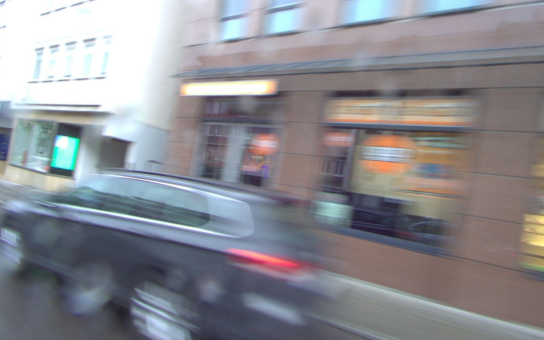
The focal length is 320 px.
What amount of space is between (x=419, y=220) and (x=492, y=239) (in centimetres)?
110

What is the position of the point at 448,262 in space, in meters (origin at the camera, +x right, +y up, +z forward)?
(2.88, -1.45, 5.09)

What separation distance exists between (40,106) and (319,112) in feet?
40.1

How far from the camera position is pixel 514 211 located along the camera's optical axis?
15.3ft

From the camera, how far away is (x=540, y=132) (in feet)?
15.2

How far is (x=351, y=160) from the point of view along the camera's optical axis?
15.0m

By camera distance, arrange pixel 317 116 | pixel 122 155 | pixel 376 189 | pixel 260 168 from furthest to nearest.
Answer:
pixel 122 155 > pixel 260 168 > pixel 376 189 > pixel 317 116

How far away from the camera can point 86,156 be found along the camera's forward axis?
12.9 metres

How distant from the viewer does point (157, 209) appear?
301 cm

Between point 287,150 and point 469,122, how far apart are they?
338 cm

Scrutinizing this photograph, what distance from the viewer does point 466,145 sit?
5224 millimetres

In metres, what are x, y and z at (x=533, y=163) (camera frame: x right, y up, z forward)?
(3.84, 0.09, 4.62)

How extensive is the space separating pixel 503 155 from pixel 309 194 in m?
3.30

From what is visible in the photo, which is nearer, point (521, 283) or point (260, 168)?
point (521, 283)

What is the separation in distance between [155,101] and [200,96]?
4.96 m

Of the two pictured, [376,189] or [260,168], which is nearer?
[376,189]

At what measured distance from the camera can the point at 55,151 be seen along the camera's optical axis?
41.1 feet

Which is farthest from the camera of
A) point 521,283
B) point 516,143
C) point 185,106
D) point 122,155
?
point 122,155

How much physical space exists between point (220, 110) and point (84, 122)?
5250 millimetres

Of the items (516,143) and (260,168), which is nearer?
(516,143)

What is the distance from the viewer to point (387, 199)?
5.92m

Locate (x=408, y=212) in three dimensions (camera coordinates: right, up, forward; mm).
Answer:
(2493, -745, 5744)

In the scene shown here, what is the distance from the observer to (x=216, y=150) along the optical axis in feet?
32.6
